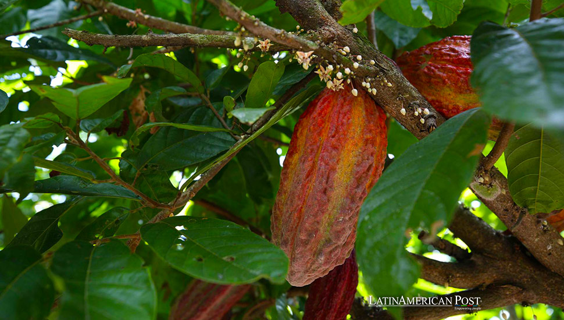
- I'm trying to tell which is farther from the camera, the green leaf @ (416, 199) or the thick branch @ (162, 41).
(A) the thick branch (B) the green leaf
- (A)
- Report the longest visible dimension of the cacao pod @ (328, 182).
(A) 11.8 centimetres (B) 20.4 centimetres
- (B)
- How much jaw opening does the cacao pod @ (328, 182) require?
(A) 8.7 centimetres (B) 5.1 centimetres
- (A)
